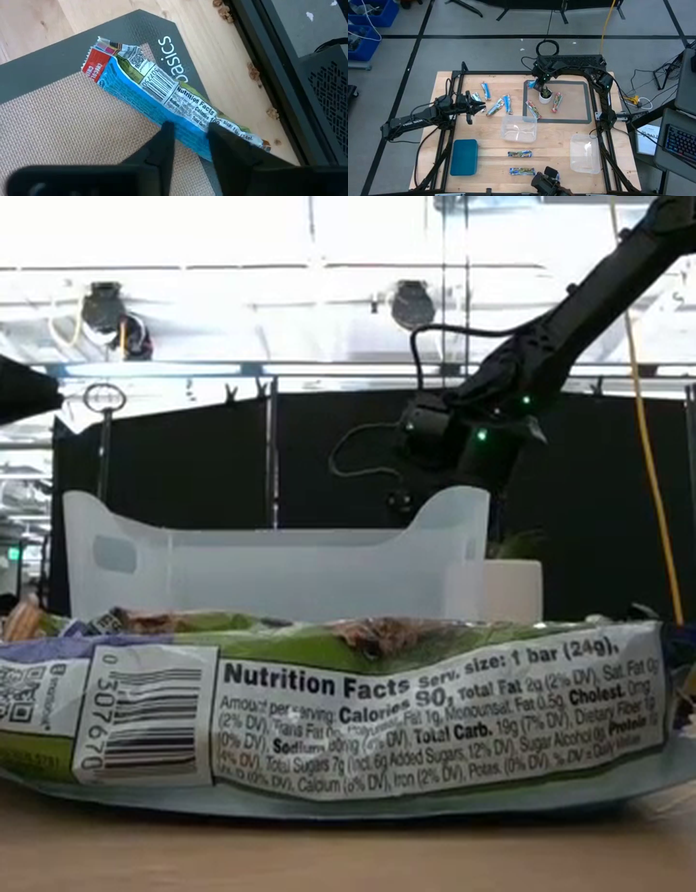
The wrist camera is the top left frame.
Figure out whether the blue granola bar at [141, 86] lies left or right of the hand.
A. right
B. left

B.

